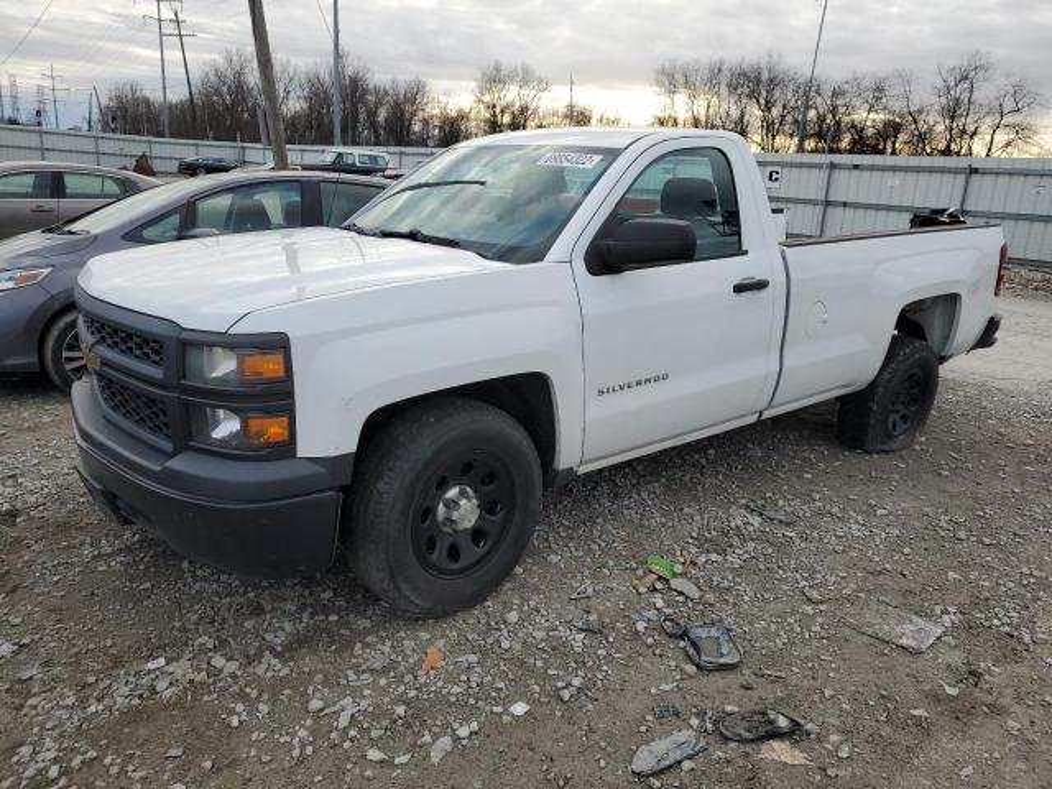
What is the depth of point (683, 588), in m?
3.633
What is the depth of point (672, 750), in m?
2.672
